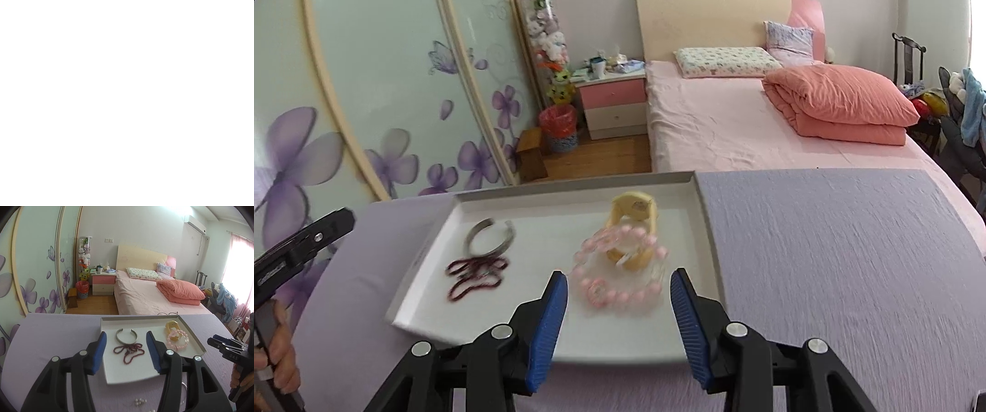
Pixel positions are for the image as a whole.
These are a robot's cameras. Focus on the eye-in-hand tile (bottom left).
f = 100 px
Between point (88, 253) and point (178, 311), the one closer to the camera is point (178, 311).
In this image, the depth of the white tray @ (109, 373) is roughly 0.2 metres.
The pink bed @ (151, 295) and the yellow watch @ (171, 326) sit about 1.0 metres from each other.
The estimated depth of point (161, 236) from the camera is 1.8 metres.
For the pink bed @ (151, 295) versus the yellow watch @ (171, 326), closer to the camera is the yellow watch.
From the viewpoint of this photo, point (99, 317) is 0.4 metres away.
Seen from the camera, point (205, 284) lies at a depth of 2.2 metres.
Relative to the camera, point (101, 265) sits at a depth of 1.9 metres.
